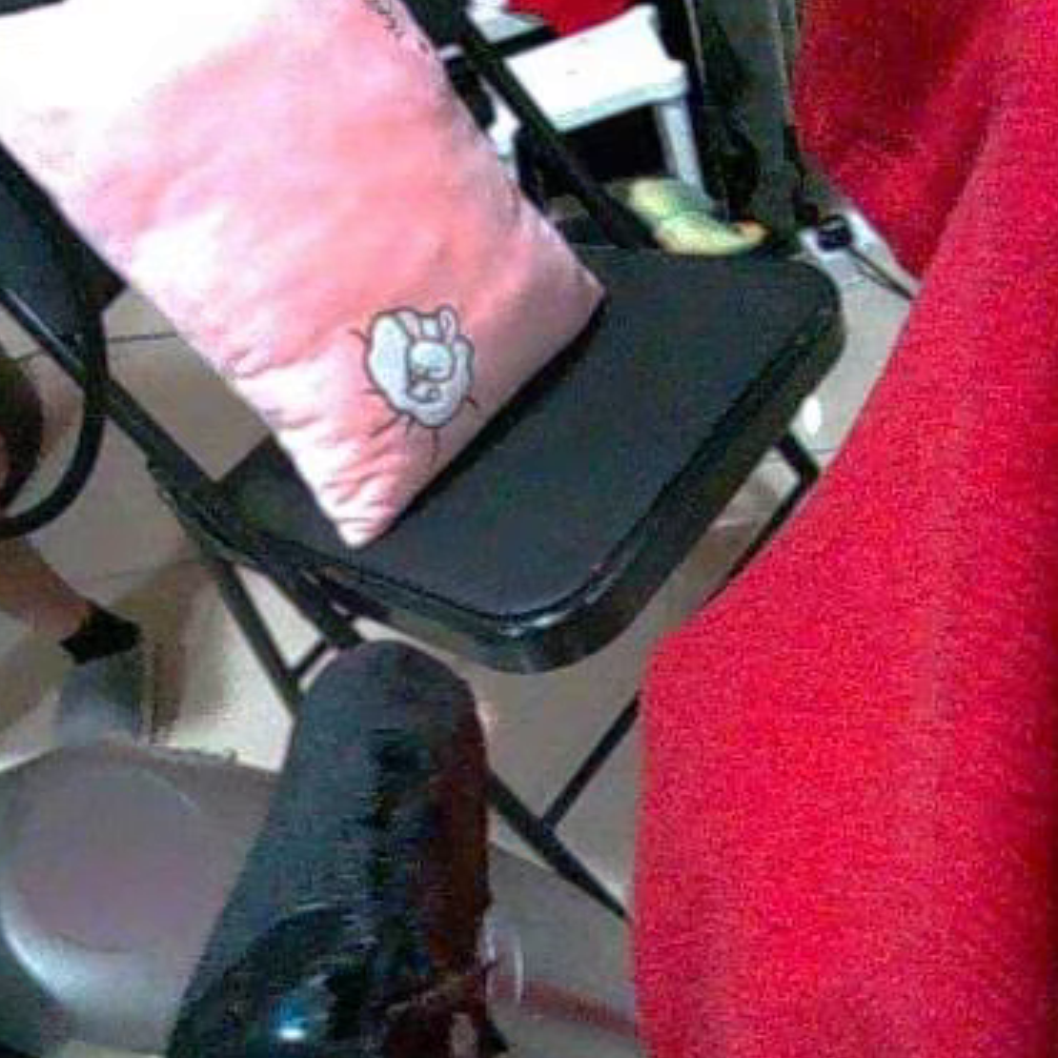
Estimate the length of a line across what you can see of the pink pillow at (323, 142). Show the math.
Physical size ~ 24.8 cm
Edges: (148, 293), (431, 49)
Size in the image = sqrt((431 - 148)**2 + (293 - 49)**2) = 374 px
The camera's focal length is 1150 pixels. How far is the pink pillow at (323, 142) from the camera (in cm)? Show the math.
Depth = focal length * physical size / size in the image = 1150 * 24.8 / 374 = 76.3 cm
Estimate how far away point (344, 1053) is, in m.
0.061
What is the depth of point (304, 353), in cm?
73.7
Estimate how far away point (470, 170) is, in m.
0.774
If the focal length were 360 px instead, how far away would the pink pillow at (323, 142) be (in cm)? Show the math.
Depth = focal length * physical size / size in the image = 360 * 24.8 / 374 = 23.9 cm
